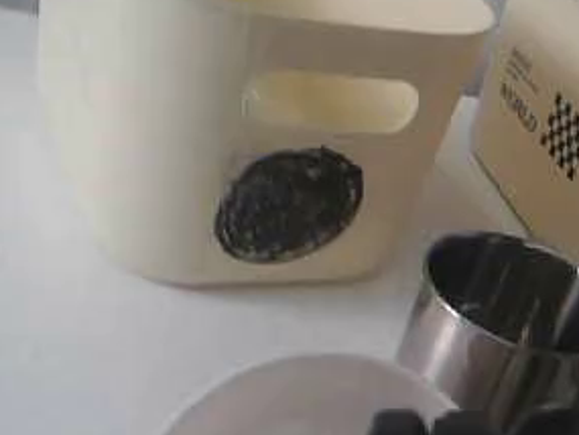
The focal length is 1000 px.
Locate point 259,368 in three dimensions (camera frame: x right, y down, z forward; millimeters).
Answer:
(-9, 44, 295)

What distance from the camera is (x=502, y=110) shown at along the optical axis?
24.80 inches

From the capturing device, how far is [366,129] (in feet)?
1.473

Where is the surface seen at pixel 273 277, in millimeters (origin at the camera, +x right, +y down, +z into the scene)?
(-8, 29, 483)

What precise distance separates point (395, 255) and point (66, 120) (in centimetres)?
18.3

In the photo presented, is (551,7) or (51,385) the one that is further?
(551,7)

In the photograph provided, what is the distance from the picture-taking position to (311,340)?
0.462 meters

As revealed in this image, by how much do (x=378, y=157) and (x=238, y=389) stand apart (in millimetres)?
186

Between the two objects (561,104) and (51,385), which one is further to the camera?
(561,104)

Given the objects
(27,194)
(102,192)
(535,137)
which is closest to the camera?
(102,192)

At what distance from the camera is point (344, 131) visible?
441mm

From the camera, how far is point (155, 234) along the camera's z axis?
45.2 cm

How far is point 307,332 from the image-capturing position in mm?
468

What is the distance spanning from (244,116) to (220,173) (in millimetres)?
30

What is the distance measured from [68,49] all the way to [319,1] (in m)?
0.181

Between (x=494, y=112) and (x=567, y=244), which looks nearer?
(x=567, y=244)

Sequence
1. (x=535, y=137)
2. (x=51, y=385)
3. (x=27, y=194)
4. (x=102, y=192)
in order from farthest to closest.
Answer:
(x=535, y=137) > (x=27, y=194) > (x=102, y=192) > (x=51, y=385)

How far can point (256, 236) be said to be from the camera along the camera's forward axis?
46.0 cm

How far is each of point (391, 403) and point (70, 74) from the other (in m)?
0.251

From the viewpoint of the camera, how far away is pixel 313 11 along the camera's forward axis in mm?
615

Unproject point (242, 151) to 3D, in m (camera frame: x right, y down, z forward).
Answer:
(-0.019, -0.028, 0.428)

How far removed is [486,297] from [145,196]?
0.506 ft

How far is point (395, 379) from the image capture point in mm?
308
